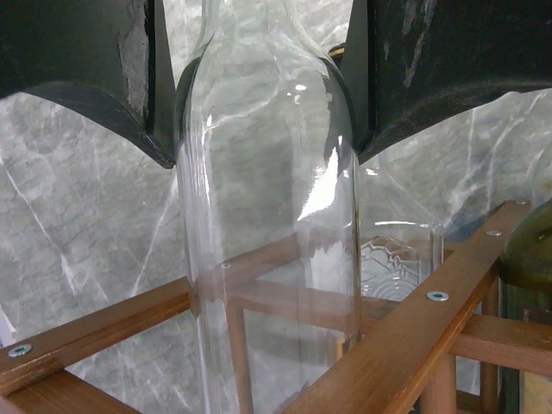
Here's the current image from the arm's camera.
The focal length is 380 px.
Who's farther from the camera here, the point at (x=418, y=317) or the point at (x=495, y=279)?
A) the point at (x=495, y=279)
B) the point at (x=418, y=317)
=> A)
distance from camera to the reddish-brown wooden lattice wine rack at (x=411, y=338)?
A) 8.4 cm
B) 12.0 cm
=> B)
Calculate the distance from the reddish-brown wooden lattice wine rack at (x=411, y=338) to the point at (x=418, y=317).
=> 1.4 cm
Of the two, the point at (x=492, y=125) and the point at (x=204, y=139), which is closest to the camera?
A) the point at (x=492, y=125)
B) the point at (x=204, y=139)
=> B)
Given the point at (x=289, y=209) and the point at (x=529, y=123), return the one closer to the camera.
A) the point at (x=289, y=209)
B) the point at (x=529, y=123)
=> A)
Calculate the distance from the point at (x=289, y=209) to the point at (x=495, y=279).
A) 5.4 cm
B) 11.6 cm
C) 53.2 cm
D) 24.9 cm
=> B)
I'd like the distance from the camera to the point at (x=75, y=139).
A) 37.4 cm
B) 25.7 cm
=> B)
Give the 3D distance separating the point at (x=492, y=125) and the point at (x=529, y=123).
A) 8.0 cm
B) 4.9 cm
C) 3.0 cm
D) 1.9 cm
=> C)
